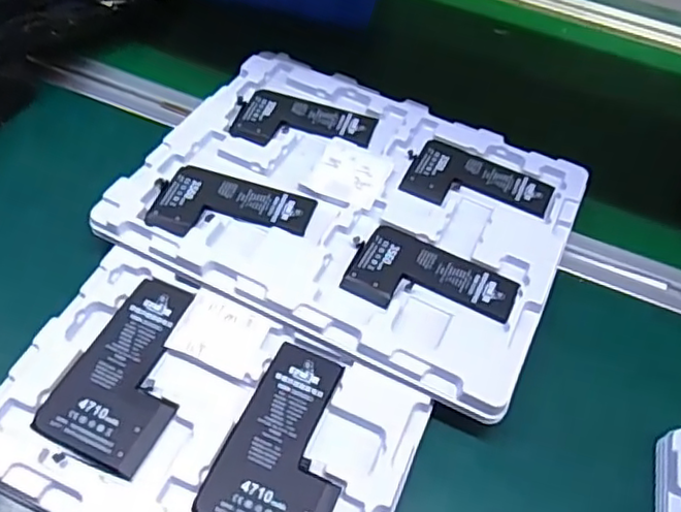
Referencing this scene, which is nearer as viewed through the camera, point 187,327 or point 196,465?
point 196,465

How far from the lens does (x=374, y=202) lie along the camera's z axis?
43.5 cm

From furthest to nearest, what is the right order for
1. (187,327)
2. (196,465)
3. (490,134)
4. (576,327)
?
(490,134)
(576,327)
(187,327)
(196,465)

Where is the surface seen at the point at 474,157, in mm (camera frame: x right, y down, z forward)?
(98, -73, 476)

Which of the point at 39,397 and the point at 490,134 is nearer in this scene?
the point at 39,397

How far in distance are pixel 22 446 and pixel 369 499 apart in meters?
0.18

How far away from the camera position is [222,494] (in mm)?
326

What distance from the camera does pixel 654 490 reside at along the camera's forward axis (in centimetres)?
36.6

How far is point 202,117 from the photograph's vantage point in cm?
47.2

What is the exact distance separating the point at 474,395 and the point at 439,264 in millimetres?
91

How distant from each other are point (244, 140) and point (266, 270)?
11.7cm

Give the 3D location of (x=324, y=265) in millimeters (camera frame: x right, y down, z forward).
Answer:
(-10, 6, 401)

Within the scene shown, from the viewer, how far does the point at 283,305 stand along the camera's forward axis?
37.7 centimetres

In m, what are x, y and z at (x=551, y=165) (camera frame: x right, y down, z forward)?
(0.155, -0.066, 0.475)

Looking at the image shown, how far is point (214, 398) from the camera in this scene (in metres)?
0.36

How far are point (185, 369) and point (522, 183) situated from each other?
265mm

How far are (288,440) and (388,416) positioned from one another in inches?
2.23

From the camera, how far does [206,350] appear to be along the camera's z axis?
37.1 cm

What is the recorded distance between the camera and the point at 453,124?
491mm

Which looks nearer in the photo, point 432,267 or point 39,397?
point 39,397

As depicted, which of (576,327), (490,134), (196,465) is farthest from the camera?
(490,134)

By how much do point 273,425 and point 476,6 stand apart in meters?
0.52

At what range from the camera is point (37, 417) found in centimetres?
34.1
